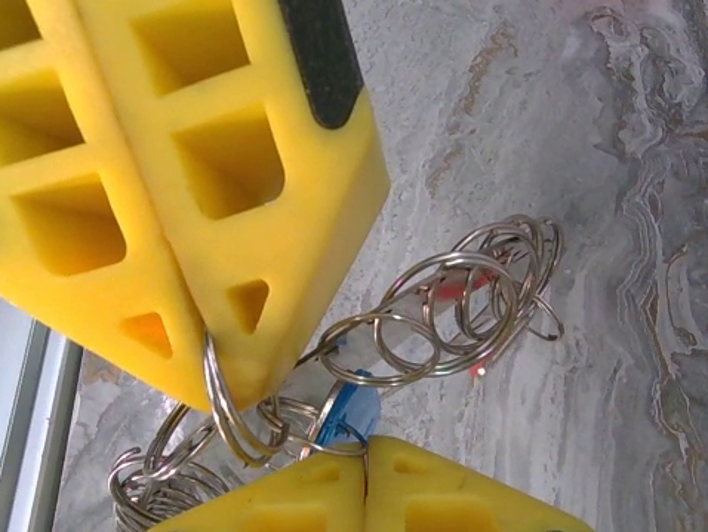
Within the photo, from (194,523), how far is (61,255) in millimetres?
35

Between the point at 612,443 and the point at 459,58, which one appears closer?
the point at 612,443

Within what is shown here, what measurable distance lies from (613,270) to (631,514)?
0.104 meters

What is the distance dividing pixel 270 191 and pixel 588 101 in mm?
276

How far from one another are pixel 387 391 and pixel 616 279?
0.387 feet

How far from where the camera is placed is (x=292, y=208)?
6.3 cm

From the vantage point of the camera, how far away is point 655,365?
0.247m

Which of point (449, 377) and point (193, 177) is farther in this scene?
point (449, 377)

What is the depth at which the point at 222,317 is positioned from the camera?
0.066m

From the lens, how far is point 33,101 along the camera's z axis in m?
0.062

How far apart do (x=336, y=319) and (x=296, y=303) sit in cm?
20.0

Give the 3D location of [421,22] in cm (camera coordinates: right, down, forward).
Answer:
(4.0, -14.2, 33.4)

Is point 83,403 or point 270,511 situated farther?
point 83,403

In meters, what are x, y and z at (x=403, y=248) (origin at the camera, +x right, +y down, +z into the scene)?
(0.024, -0.009, 0.277)

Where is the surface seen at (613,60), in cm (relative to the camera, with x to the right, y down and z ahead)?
(14.4, -11.4, 31.4)

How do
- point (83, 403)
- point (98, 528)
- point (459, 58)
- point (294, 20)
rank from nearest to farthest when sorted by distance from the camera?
point (294, 20) → point (98, 528) → point (83, 403) → point (459, 58)

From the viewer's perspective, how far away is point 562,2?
1.094 feet

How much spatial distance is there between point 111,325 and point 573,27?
0.334 meters

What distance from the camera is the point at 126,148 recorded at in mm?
61

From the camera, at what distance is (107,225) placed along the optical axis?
74 mm

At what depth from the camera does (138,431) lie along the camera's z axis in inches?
9.86

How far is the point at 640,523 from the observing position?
22.4cm

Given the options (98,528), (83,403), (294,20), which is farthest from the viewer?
(83,403)
